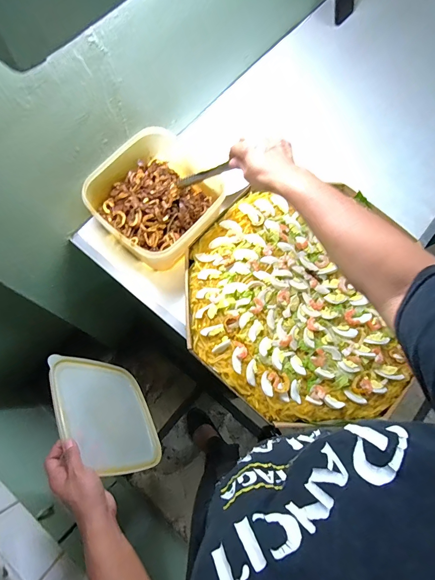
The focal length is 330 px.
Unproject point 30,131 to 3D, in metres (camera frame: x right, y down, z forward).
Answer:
(-0.254, -0.214, 0.446)

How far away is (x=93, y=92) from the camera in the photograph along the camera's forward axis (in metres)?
0.490

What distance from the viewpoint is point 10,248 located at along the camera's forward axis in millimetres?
544

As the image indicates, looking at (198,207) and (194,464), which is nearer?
(198,207)

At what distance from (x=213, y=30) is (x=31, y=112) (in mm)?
528

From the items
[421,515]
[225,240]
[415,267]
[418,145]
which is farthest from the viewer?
[418,145]

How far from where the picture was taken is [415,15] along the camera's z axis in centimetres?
91.5

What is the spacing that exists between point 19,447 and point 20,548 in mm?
398

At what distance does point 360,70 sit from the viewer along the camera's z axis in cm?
89.7

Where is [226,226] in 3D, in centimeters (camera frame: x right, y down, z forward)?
(1.8, -12.1, 63.7)

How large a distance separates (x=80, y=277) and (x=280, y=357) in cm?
86.0

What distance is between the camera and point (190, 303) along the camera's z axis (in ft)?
1.932

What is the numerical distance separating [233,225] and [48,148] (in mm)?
329

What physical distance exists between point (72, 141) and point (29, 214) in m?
0.140

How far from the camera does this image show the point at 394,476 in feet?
0.715

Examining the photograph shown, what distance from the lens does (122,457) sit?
1.723 feet

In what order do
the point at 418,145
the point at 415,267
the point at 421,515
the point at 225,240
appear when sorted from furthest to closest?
the point at 418,145 → the point at 225,240 → the point at 415,267 → the point at 421,515

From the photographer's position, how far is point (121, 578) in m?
0.340

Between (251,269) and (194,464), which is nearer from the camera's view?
(251,269)

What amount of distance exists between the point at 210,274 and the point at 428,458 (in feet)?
1.441

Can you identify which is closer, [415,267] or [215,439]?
[415,267]

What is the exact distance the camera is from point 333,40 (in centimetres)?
90.0

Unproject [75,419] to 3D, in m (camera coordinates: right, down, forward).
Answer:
(-0.223, 0.204, 0.498)
